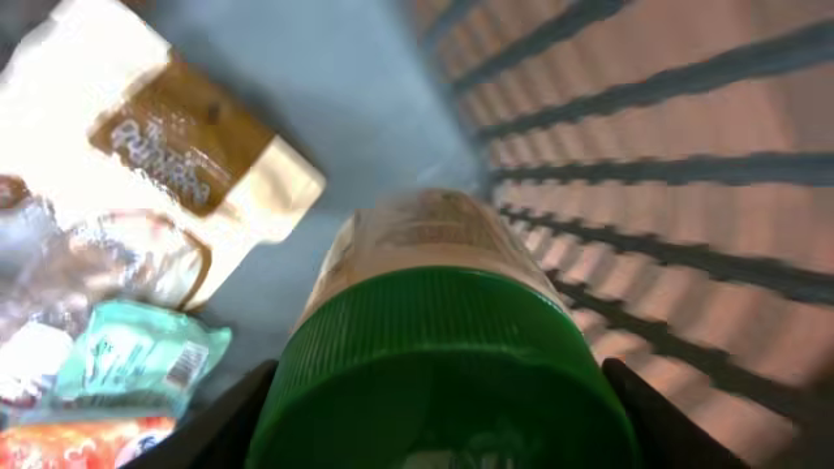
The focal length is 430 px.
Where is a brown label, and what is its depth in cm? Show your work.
Location: (184, 136)
Edges: (151, 178), (217, 86)
Apparent size = √((217 - 151)² + (178 - 86)²) = 113 px
True size ≈ 6.5 cm
Distance from the camera = focal length · true size / apparent size = 430 · 6.5 / 113 = 24.7 cm
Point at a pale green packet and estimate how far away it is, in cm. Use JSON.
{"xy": [146, 352], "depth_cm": 24.7}
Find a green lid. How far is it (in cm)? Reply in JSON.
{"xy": [438, 371], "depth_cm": 6.2}
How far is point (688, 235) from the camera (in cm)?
15.7
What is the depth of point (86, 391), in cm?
23.7
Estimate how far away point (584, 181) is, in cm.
20.6
